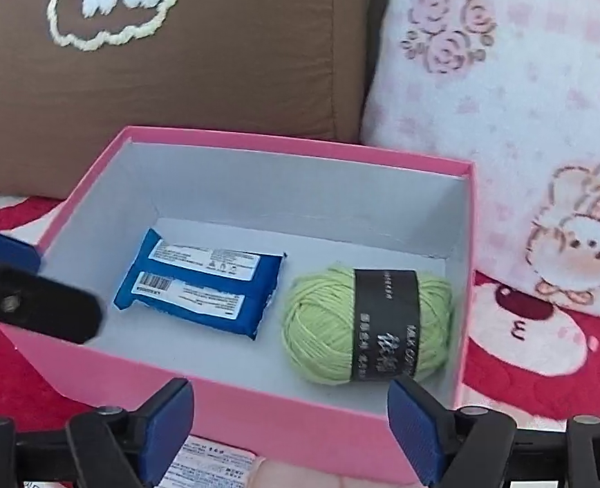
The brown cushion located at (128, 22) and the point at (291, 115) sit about sixteen centimetres from each other.
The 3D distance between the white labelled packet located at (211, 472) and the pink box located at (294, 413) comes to ten centimetres.
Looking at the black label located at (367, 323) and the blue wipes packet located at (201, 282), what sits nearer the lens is the black label.
